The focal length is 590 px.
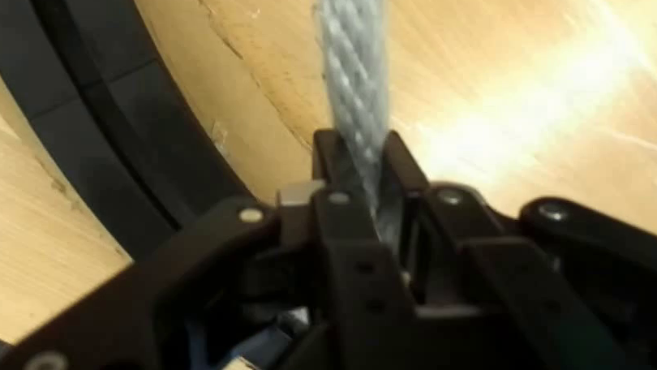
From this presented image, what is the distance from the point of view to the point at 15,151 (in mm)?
321

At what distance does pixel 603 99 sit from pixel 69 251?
0.36 meters

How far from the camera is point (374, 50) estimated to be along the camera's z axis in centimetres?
14.6

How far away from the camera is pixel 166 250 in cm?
10.6

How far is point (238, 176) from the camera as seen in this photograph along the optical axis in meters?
0.29

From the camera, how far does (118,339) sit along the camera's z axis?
8.5cm

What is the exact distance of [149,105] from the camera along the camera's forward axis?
0.836ft

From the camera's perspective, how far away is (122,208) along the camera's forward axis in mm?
271

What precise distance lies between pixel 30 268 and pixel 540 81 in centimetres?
34.0

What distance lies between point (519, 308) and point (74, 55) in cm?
21.6

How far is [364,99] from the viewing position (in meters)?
0.15

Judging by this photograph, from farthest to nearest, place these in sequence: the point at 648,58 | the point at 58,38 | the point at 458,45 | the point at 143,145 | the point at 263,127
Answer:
the point at 648,58 > the point at 458,45 > the point at 263,127 > the point at 143,145 > the point at 58,38

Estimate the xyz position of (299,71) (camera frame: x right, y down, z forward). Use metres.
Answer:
(-0.017, -0.067, 0.347)

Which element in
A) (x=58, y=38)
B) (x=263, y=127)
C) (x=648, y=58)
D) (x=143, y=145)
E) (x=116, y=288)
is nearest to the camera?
(x=116, y=288)

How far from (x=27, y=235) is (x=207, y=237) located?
0.28 metres

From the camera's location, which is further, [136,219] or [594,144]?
[594,144]

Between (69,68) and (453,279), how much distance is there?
0.20 meters

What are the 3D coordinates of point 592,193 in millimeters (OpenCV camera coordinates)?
(182, 5, 439)

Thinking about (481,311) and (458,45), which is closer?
(481,311)

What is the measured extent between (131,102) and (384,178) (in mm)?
141

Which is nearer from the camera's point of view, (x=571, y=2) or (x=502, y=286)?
(x=502, y=286)

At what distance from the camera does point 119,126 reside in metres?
0.26

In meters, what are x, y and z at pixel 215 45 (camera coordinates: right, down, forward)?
(-0.053, -0.065, 0.271)
